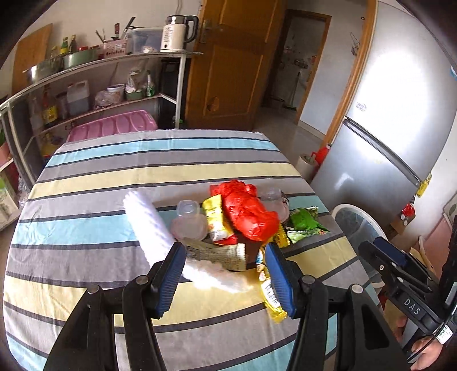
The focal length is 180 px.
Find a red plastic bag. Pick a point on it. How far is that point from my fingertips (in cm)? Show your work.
Where the fingertips would meet: at (226, 245), depth ≈ 13.1 cm
Red plastic bag: at (248, 215), depth ≈ 18.2 cm
Ahead = object depth - fingertip depth = 18.2 - 13.1 = 5.1 cm
Right of the fingertips ≈ 2.3 cm
Down from the fingertips ≈ -1.8 cm
Distance = sqrt(ahead^2 + right^2 + down^2) = sqrt(5.1^2 + 2.3^2 + (-1.8)^2) = 5.9 cm
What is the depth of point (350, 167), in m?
0.657
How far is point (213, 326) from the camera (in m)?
0.143
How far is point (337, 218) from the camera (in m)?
0.406
